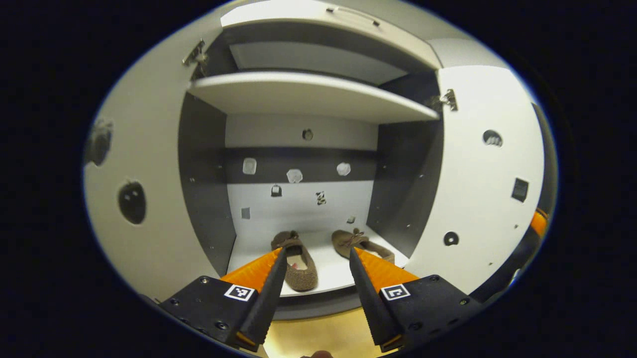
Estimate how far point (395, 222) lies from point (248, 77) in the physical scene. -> 54.3 cm
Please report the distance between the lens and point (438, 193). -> 29.5 cm
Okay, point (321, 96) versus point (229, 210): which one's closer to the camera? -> point (321, 96)
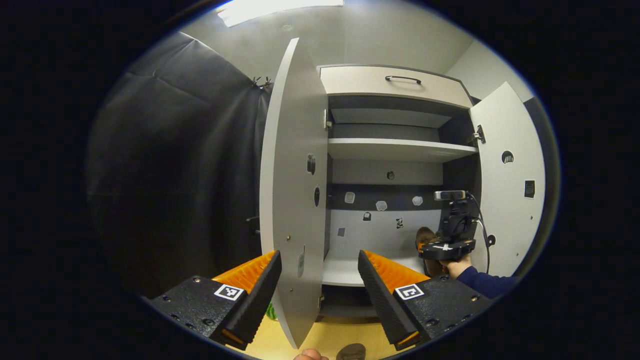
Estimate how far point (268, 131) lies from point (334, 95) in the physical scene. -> 41.3 cm
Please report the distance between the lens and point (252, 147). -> 87.3 cm
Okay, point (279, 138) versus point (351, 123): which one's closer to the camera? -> point (279, 138)
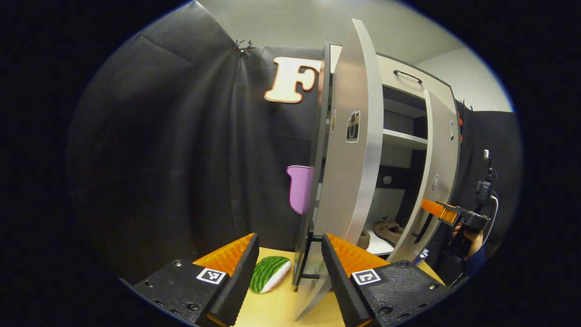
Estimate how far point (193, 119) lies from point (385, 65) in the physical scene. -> 74.2 cm
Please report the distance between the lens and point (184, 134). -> 47.8 cm
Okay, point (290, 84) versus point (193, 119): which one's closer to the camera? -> point (193, 119)
